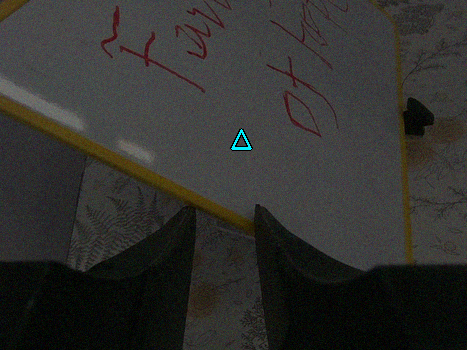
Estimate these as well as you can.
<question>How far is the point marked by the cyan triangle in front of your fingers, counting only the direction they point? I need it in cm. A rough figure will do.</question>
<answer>4 centimeters</answer>
